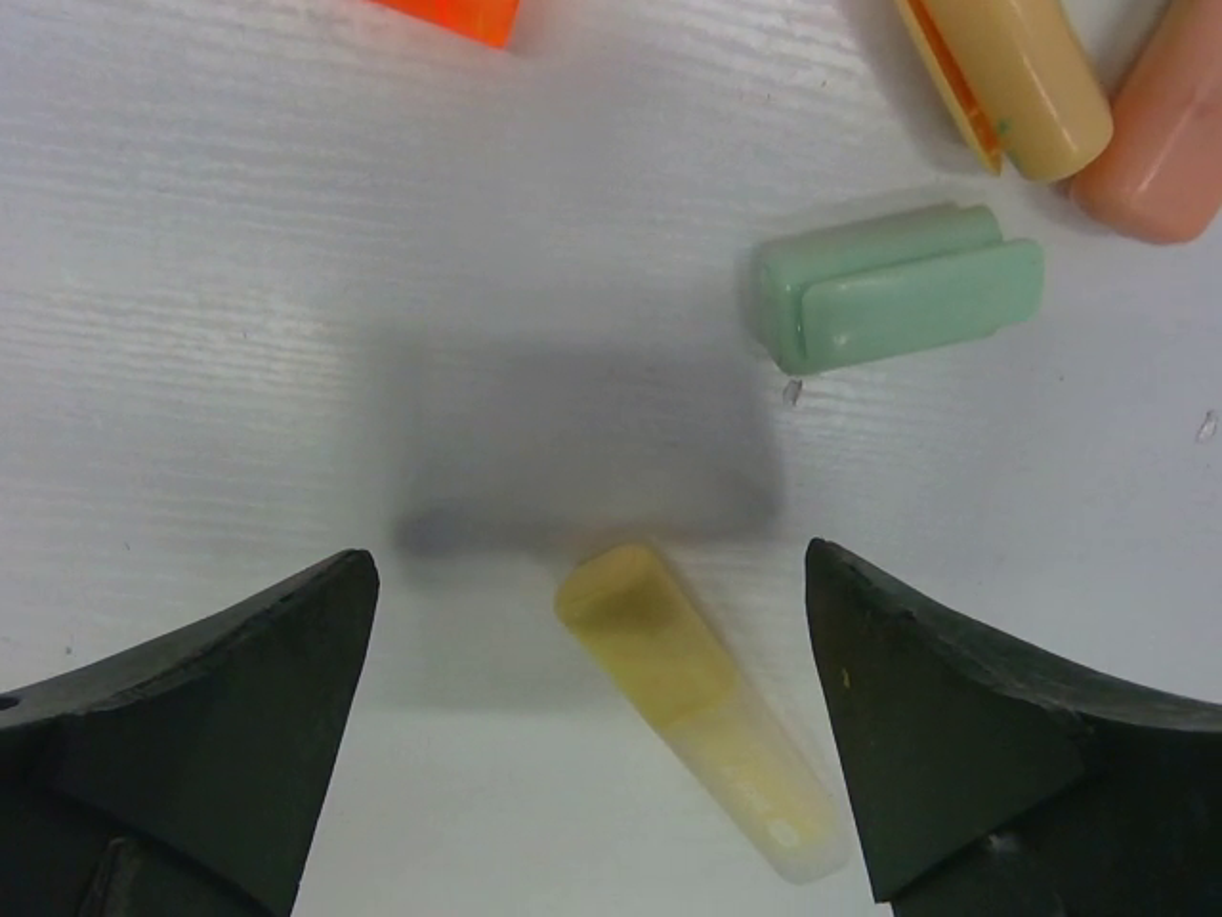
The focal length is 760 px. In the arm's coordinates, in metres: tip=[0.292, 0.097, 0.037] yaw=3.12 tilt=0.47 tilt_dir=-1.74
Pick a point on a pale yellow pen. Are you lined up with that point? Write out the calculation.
Pale yellow pen: pixel (621, 602)
Where the gripper would land: (585, 529)
Gap right in the image ≈ 0.006 m
Gap up in the image ≈ -0.009 m
Image right, in the arm's axes = (cos(yaw), sin(yaw)) = (cos(3.12), sin(3.12)) = (-1.000, 0.022)
Image up, in the arm's axes = (-sin(yaw), cos(yaw)) = (-0.022, -1.000)
Move = gap right × image right + gap up × image up = 0.006 × (-1.000, 0.022) + (-0.009) × (-0.022, -1.000) = (-0.006, 0.009) m
Target = tip + move = (0.292, 0.097) + (-0.006, 0.009) = (0.286, 0.106) m
Length of the move = √((-0.006)² + 0.009²) = 0.011 m
Lined up (within 0.02 m)? 0.011 < 0.02, so yes
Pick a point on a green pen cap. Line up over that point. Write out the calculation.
Green pen cap: pixel (930, 277)
Where the gripper would land: (585, 529)
Gap right in the image ≈ 0.059 m
Gap up in the image ≈ 0.054 m
Image right, in the arm's axes = (cos(yaw), sin(yaw)) = (cos(3.12), sin(3.12)) = (-1.000, 0.022)
Image up, in the arm's axes = (-sin(yaw), cos(yaw)) = (-0.022, -1.000)
Move = gap right × image right + gap up × image up = 0.059 × (-1.000, 0.022) + 0.054 × (-0.022, -1.000) = (-0.060, -0.053) m
Target = tip + move = (0.292, 0.097) + (-0.060, -0.053) = (0.232, 0.044) m
Length of the move = √((-0.060)² + (-0.053)²) = 0.080 m
Lined up already (within 0.02 m)? 0.080 ≥ 0.02, so no
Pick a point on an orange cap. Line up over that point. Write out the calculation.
Orange cap: pixel (489, 29)
Where the gripper would land: (585, 529)
Gap right in the image ≈ -0.012 m
Gap up in the image ≈ 0.092 m
Image right, in the arm's axes = (cos(yaw), sin(yaw)) = (cos(3.12), sin(3.12)) = (-1.000, 0.022)
Image up, in the arm's axes = (-sin(yaw), cos(yaw)) = (-0.022, -1.000)
Move = gap right × image right + gap up × image up = -0.012 × (-1.000, 0.022) + 0.092 × (-0.022, -1.000) = (0.010, -0.092) m
Target = tip + move = (0.292, 0.097) + (0.010, -0.092) = (0.302, 0.005) m
Length of the move = √(0.010² + (-0.092)²) = 0.093 m
Lined up already (within 0.02 m)? 0.093 ≥ 0.02, so no
